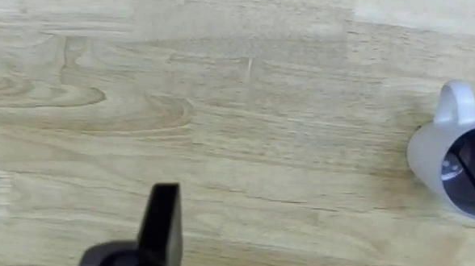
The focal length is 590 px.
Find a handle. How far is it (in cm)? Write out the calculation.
Position in the image: (457, 105)
Edges: (455, 81), (455, 122)
Span in the image = 122 - 81 = 41 px
Actual span ≈ 3.8 cm
Distance from the camera = focal length · actual span / span in the image = 590 · 3.8 / 41 = 54.7 cm
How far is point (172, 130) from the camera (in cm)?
63.2
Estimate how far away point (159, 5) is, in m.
0.618
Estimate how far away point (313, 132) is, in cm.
63.0
